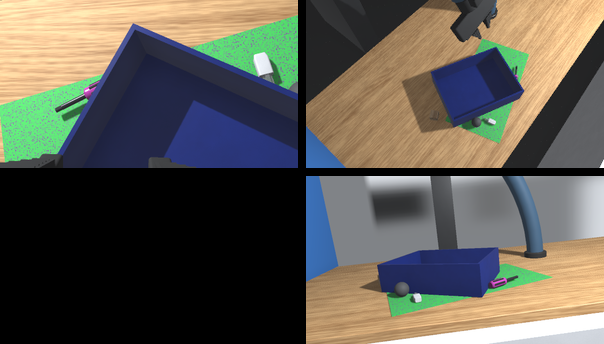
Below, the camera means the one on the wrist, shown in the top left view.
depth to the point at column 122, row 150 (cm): 50
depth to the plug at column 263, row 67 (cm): 49
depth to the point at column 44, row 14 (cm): 59
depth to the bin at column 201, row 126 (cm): 49
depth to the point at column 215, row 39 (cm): 53
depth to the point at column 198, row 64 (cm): 46
